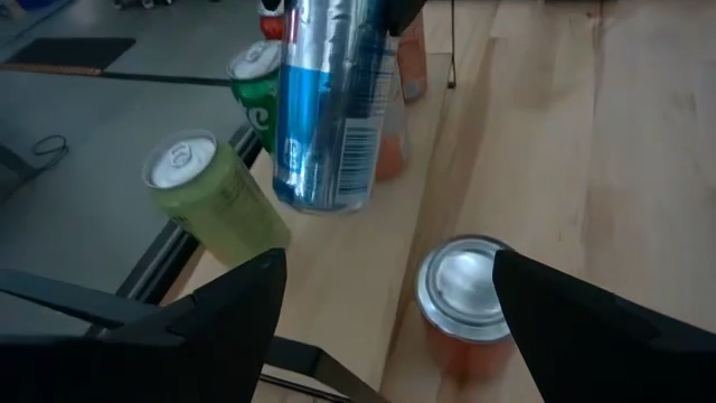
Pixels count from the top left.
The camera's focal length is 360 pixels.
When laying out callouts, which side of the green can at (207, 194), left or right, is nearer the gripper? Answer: right
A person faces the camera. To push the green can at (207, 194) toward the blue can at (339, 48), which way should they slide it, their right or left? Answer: left
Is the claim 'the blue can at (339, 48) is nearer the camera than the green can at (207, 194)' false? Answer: no
